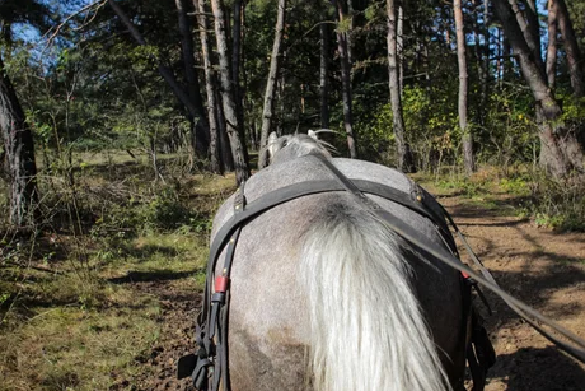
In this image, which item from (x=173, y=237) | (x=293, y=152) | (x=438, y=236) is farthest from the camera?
(x=173, y=237)

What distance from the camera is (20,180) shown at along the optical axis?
6286mm

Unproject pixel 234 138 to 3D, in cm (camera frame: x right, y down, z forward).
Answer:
(-88, -87, 732)

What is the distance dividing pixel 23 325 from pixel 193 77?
11224 millimetres

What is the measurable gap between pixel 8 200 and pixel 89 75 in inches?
357

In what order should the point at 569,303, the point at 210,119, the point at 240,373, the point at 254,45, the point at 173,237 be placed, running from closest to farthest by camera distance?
the point at 240,373
the point at 569,303
the point at 173,237
the point at 210,119
the point at 254,45

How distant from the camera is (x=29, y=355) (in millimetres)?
4047

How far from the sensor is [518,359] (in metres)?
3.91

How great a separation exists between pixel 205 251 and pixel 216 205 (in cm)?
209

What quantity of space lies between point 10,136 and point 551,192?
311 inches

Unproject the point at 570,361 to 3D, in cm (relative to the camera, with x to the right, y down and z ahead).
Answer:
(220, 131, 378)

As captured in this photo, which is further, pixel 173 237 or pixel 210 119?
pixel 210 119

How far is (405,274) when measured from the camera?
156 centimetres

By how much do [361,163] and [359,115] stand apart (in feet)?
57.6

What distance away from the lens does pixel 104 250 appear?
6.55 metres

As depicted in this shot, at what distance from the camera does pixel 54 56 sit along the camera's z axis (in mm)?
6194

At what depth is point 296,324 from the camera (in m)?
1.60

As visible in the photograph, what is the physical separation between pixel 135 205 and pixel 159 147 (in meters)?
1.78

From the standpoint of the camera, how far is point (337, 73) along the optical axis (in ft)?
75.8

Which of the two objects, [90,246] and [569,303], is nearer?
[569,303]

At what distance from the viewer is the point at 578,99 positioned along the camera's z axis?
6958 millimetres

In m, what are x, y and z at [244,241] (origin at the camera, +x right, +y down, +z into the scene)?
(-0.19, 0.18, 1.93)

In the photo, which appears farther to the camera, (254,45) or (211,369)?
(254,45)
